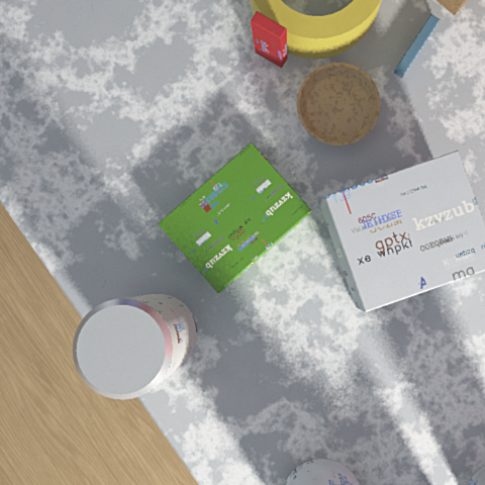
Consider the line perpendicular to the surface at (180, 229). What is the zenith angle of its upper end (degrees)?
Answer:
0
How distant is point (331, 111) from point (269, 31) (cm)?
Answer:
9.5
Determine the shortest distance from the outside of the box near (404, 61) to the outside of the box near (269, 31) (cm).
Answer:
9.1
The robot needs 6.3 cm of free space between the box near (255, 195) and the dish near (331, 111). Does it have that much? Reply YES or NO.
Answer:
NO
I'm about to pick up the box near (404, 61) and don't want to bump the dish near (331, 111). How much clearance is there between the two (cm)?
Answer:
2.1
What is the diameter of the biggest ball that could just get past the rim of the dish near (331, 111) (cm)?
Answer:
6.5
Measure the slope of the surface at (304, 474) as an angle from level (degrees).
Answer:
90
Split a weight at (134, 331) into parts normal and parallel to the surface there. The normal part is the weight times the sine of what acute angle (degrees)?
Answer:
90
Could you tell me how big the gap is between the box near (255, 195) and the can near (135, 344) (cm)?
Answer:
2.8
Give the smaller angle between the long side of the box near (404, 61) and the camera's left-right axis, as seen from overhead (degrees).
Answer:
57
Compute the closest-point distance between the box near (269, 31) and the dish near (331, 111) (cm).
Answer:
2.3
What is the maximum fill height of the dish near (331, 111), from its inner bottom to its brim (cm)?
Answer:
0.8
